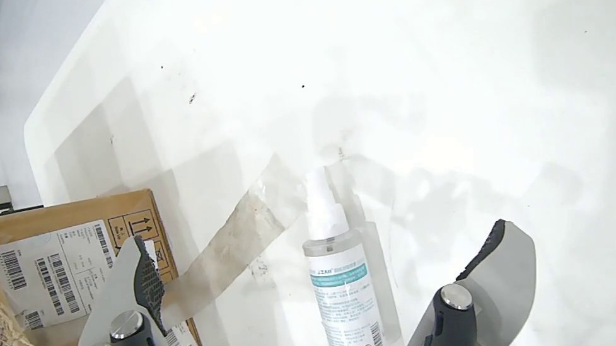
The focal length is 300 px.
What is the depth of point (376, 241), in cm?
20.4
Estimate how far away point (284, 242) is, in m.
0.25
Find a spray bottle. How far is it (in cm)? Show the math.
Location: (334, 249)
Opposite edges: (311, 281), (367, 267)
Span in pixels = sqrt((367 - 311)^2 + (281 - 267)^2) = 58 px
Physical span ≈ 3.6 cm
Depth = focal length * physical span / span in pixels = 300 * 3.6 / 58 = 18.6 cm
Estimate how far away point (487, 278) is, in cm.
8.7
